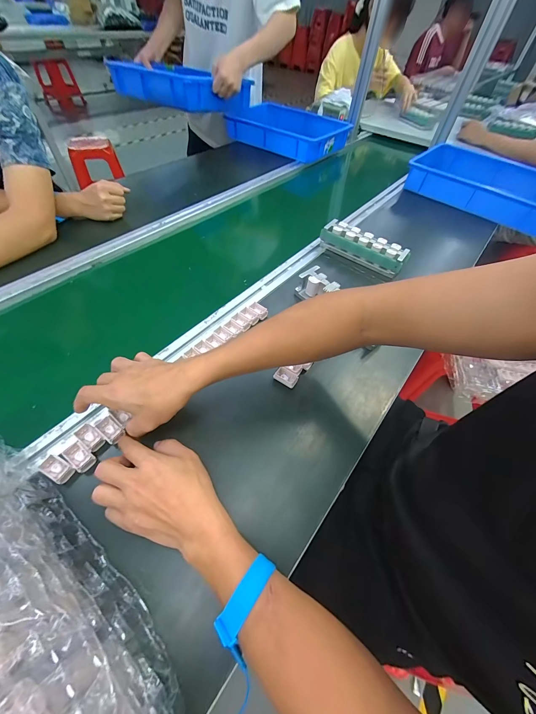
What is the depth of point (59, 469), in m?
0.322
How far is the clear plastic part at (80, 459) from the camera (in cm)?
33.6
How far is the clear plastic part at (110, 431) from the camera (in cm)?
35.8
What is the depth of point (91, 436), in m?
0.343
